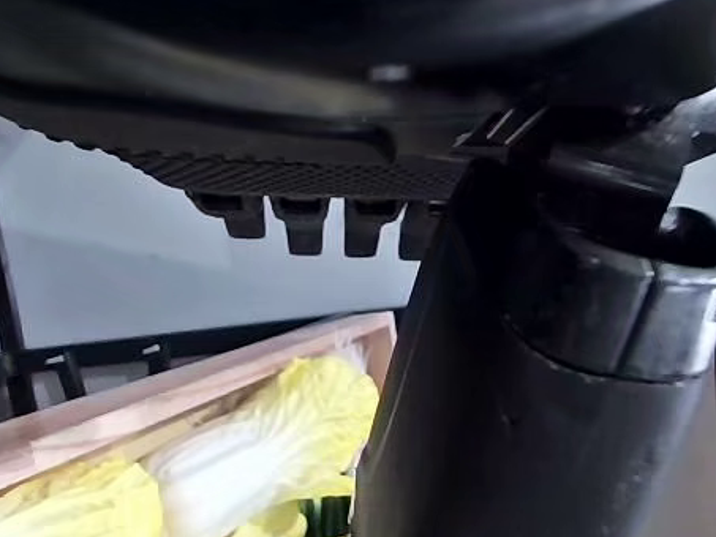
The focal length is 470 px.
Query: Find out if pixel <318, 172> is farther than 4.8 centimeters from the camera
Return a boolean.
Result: True
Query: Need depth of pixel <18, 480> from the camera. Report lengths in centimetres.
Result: 22.4 centimeters
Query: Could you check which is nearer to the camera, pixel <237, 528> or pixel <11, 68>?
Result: Pixel <11, 68>
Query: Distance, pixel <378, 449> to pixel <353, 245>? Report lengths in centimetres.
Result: 8.5 centimeters
